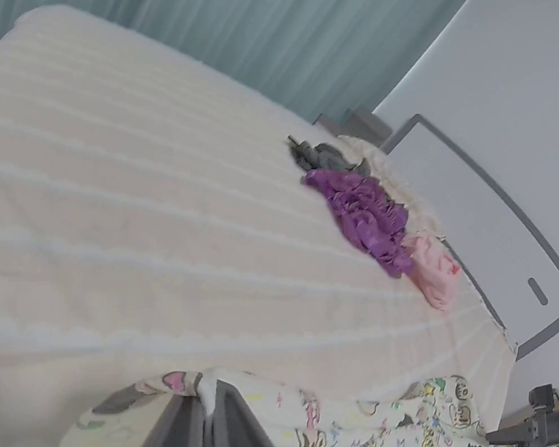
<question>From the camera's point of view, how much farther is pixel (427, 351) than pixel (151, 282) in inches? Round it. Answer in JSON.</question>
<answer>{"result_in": 11}</answer>
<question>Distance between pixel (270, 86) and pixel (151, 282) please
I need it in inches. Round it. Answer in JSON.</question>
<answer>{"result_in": 63}</answer>
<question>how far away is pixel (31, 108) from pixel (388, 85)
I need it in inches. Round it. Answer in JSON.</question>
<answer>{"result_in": 88}</answer>
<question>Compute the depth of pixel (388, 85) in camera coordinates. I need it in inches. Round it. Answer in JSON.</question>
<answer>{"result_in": 79}</answer>
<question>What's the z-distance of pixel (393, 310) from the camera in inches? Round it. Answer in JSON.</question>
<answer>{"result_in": 20}</answer>
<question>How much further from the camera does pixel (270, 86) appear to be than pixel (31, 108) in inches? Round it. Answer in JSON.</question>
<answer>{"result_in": 53}</answer>
